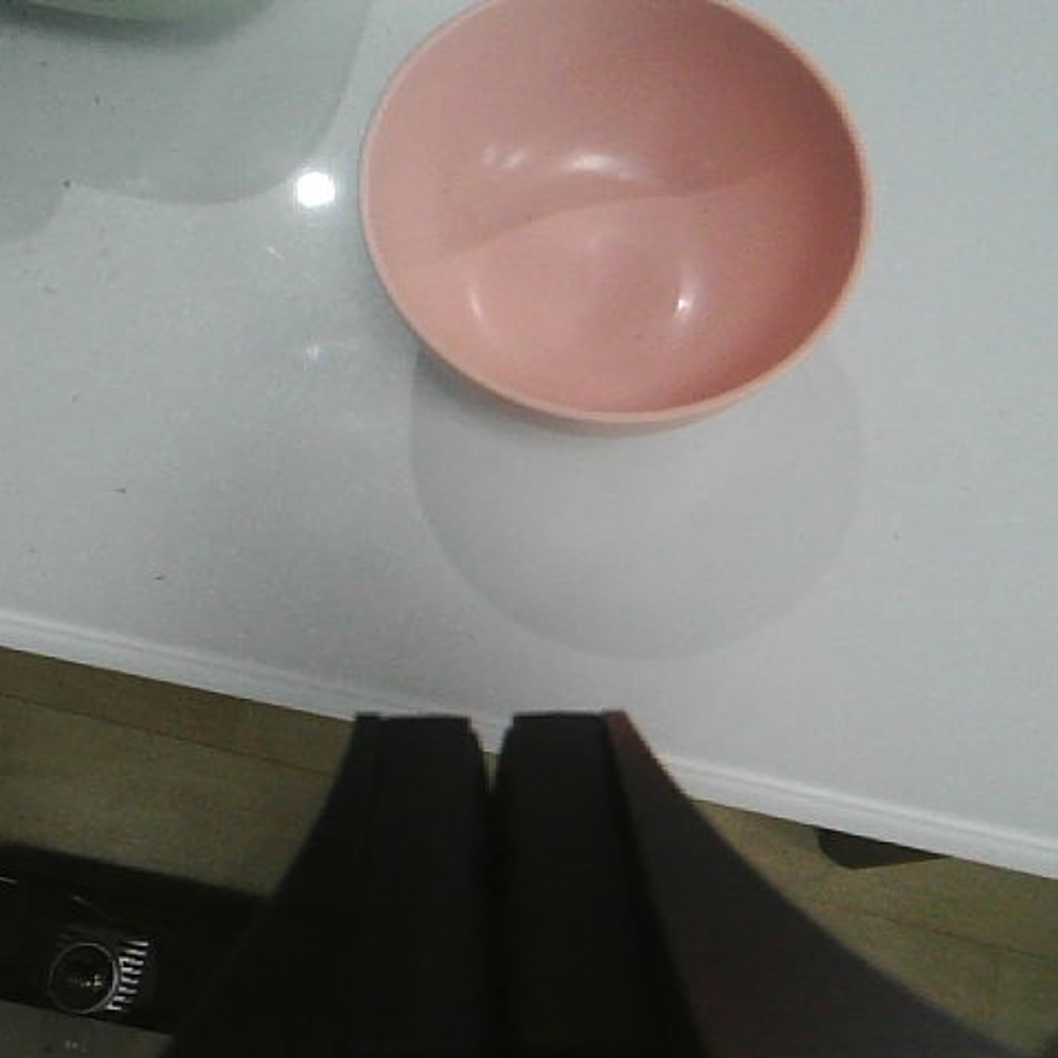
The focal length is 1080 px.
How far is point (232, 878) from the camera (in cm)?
104.0
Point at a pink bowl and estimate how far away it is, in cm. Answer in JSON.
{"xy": [613, 188], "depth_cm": 35.0}
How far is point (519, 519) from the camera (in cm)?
32.5
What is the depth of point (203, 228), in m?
0.35
